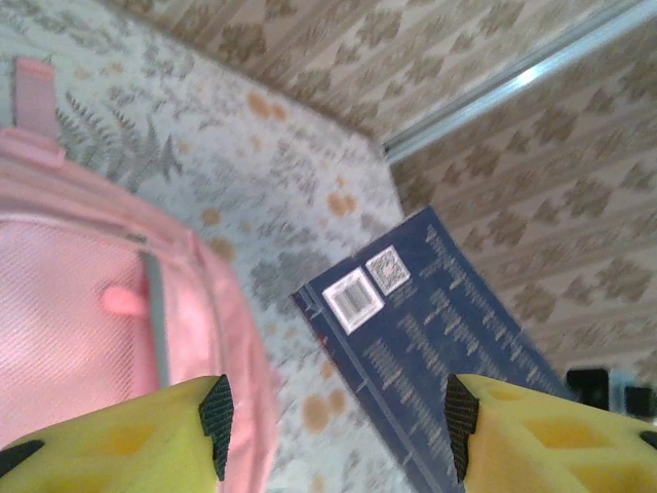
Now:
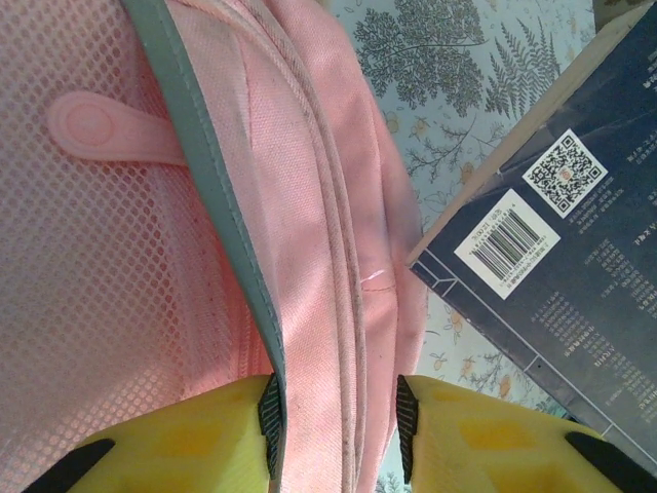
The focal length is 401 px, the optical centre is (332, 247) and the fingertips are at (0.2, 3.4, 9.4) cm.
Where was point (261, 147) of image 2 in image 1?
[184, 316]
